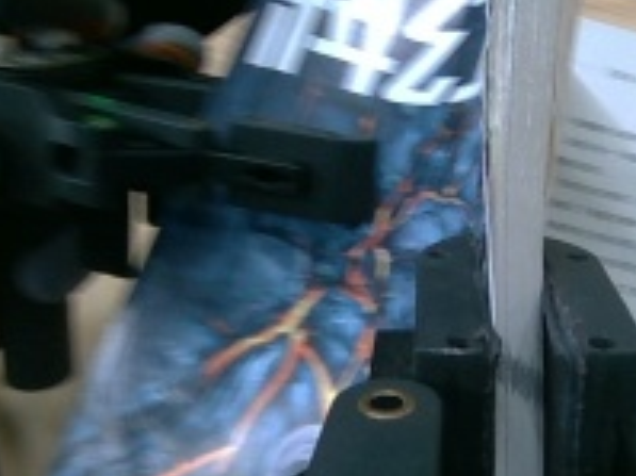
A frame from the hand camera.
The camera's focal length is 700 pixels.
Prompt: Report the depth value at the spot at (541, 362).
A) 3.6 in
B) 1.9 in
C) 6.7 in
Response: A

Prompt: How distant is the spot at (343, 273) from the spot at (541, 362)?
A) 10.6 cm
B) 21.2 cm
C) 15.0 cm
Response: A

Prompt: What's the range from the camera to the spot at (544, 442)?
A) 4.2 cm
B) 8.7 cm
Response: B

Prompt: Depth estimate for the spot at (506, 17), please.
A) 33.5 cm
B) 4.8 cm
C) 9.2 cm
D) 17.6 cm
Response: C

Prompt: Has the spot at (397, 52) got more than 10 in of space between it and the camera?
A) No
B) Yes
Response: A

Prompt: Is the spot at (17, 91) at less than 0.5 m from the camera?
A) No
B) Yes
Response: B

